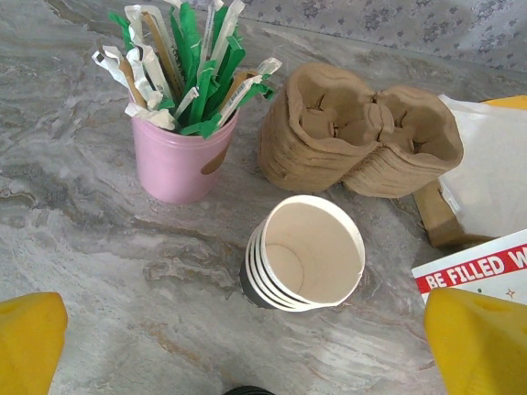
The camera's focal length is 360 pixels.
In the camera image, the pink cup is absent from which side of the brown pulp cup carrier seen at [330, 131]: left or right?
right
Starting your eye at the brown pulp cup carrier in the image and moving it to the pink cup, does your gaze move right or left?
left
